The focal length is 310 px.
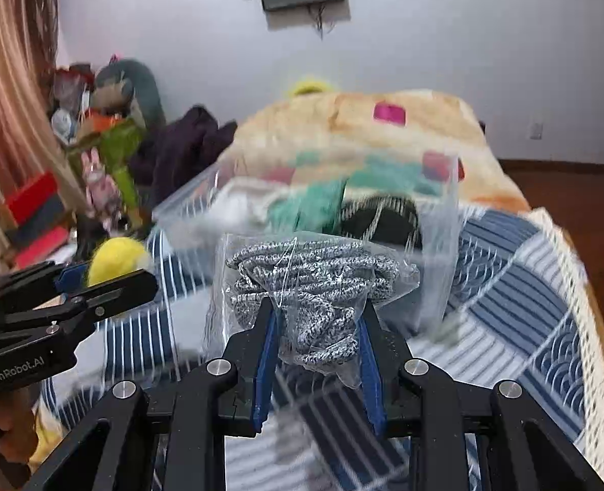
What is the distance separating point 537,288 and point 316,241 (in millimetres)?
200

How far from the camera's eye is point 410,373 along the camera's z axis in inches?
2.83

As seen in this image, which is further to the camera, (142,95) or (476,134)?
(142,95)

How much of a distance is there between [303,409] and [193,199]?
22.6 centimetres

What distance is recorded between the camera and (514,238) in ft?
0.826

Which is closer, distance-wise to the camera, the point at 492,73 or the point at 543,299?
the point at 543,299

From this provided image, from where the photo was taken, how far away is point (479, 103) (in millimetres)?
1320

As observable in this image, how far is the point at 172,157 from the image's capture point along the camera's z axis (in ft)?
2.565

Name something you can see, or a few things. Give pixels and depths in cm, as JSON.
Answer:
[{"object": "ball", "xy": [119, 259], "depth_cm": 15.2}, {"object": "black bag", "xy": [381, 216], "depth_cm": 26.3}]

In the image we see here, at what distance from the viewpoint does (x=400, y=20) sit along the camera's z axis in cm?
114.9

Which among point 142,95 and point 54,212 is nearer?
point 54,212

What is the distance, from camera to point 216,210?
293mm

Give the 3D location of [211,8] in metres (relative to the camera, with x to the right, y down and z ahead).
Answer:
(-0.486, -1.220, 1.240)

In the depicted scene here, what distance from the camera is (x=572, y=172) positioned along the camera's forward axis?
1.388m

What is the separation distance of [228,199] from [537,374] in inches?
11.95

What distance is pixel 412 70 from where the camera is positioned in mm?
1302

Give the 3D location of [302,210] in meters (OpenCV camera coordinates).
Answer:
(0.001, -0.030, 0.263)

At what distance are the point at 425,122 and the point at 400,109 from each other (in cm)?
8.0
